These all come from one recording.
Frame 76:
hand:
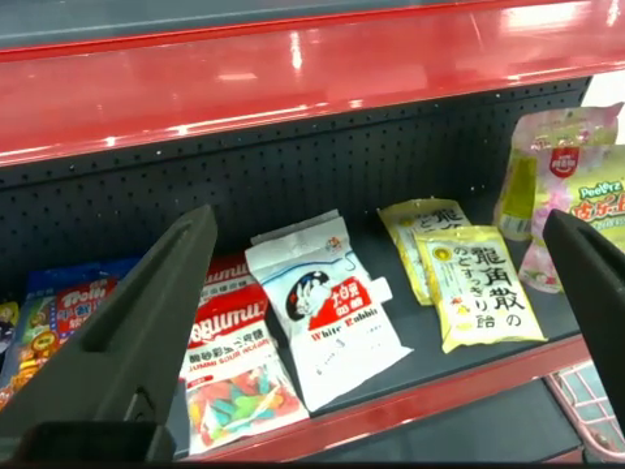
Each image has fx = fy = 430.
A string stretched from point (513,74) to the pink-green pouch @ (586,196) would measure fifteen inches.
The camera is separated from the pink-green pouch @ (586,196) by nineteen inches.
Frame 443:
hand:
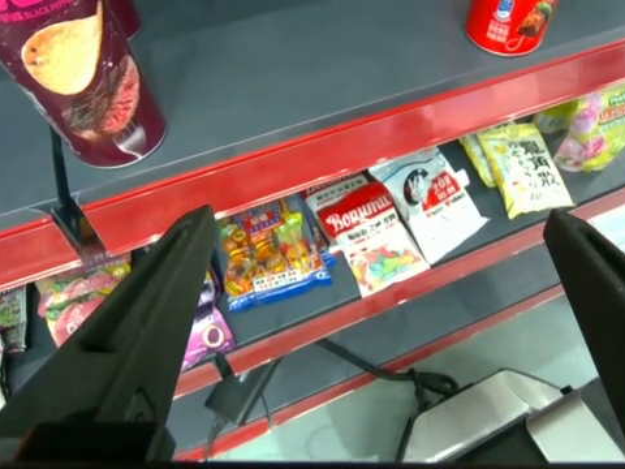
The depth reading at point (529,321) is forty-seven inches.
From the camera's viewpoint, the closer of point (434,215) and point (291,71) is point (291,71).
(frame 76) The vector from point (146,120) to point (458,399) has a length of nineteen inches.
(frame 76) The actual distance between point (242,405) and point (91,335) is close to seventeen inches.
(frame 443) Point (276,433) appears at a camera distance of forty-two inches.
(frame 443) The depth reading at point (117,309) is four inches.
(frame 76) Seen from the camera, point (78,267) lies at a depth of twenty-four inches.
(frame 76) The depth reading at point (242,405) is nineteen inches.
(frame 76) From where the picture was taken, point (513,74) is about eight inches away.
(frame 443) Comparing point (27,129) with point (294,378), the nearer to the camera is point (27,129).
